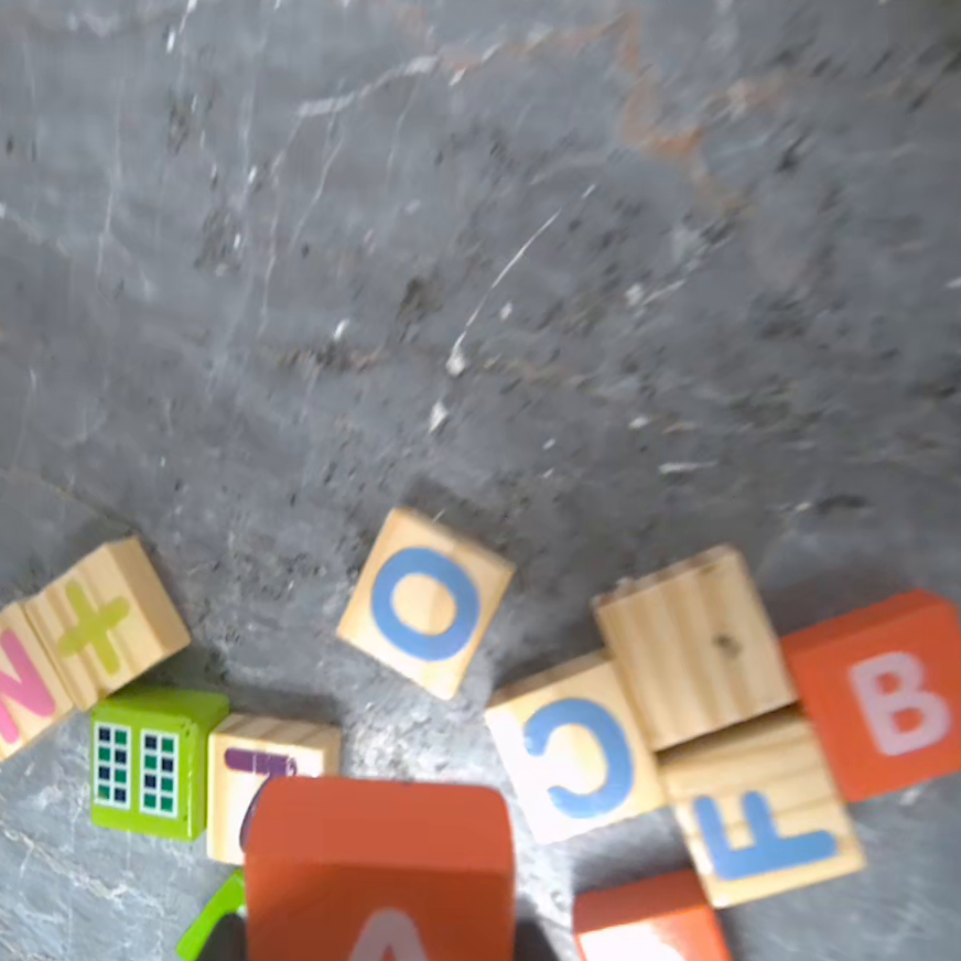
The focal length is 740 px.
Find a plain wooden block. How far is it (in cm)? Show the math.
Pixel: (689, 635)
Edge pixels: (663, 571), (724, 727)
Size in pixels = sqrt((724 - 663)**2 + (727 - 571)**2) = 168 px
Real size ~ 3.2 cm
Depth = focal length * real size / size in pixels = 740 * 3.2 / 168 = 14.1 cm
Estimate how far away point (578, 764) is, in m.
0.156
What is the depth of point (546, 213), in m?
0.161
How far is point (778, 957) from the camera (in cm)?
16.3
